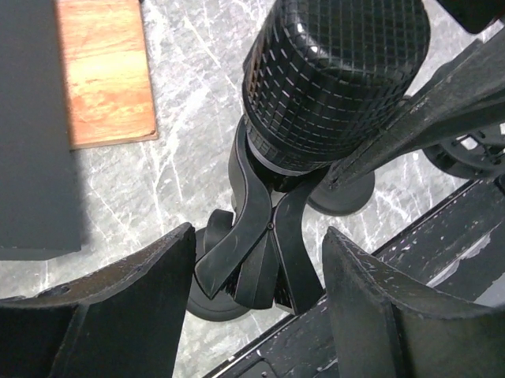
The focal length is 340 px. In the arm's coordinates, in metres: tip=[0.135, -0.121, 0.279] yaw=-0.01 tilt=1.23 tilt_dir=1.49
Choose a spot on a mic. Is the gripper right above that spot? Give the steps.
Mic: pixel (334, 62)
Spot straight below the gripper: (259, 231)
Offset right in the image ≈ 0.003 m
Offset up in the image ≈ 0.017 m
Image right, in the arm's axes = (cos(yaw), sin(yaw)) = (cos(-0.01), sin(-0.01)) = (1.000, -0.010)
Image up, in the arm's axes = (-sin(yaw), cos(yaw)) = (0.010, 1.000)
Move = offset right × image right + offset up × image up = 0.003 × (1.000, -0.010) + 0.017 × (0.010, 1.000) = (0.003, 0.017) m
Target = tip + move = (0.135, -0.121) + (0.003, 0.017) = (0.138, -0.104) m
Distance to move = √(0.003² + 0.017²) = 0.017 m
Lined up (within 0.02 m)? 0.017 < 0.02, so yes
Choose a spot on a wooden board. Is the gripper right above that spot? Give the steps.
Wooden board: pixel (108, 86)
Spot straight below the gripper: (259, 231)
Offset right in the image ≈ -0.166 m
Offset up in the image ≈ 0.236 m
Image right, in the arm's axes = (cos(yaw), sin(yaw)) = (cos(-0.01), sin(-0.01)) = (1.000, -0.010)
Image up, in the arm's axes = (-sin(yaw), cos(yaw)) = (0.010, 1.000)
Move = offset right × image right + offset up × image up = -0.166 × (1.000, -0.010) + 0.236 × (0.010, 1.000) = (-0.164, 0.238) m
Target = tip + move = (0.135, -0.121) + (-0.164, 0.238) = (-0.029, 0.117) m
Distance to move = √((-0.164)² + 0.238²) = 0.289 m
Lined up (within 0.02 m)? 0.289 ≥ 0.02, so no
